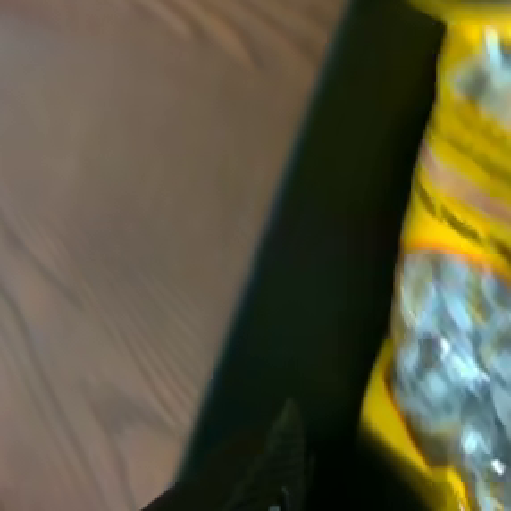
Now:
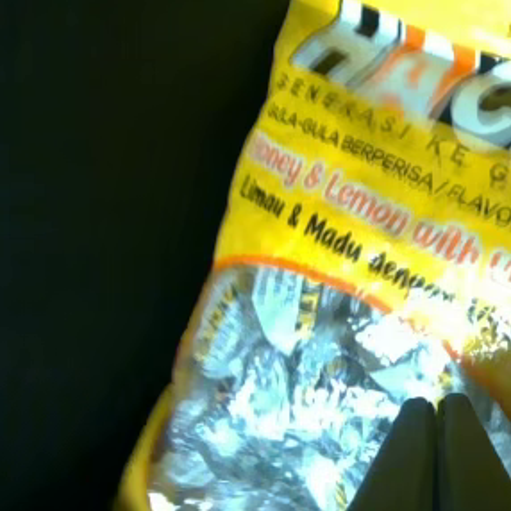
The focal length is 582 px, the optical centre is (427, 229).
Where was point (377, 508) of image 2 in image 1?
on the gripper
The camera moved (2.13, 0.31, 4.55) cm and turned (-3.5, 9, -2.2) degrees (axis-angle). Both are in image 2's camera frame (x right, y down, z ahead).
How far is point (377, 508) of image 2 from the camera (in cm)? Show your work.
Same point in image 1: it moves with the camera, so can't triangulate
Estimated depth ≈ 6.3 cm
